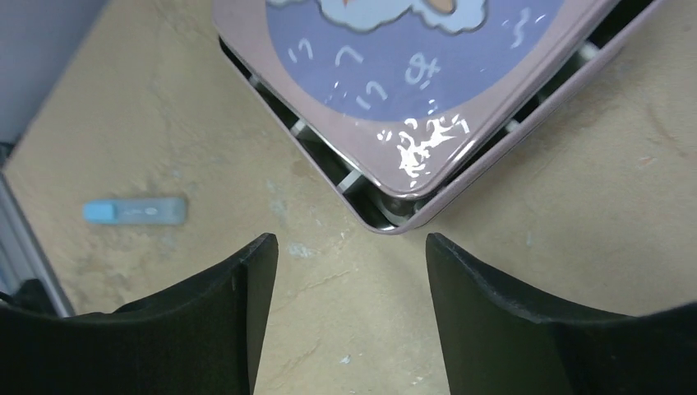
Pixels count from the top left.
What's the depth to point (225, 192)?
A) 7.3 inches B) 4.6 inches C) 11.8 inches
C

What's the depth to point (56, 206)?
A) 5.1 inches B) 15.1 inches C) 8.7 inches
B

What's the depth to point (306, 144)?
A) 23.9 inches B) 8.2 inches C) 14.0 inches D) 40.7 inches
B

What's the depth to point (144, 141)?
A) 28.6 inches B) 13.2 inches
B

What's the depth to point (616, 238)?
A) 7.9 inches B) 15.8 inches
A

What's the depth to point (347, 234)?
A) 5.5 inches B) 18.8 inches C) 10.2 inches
C

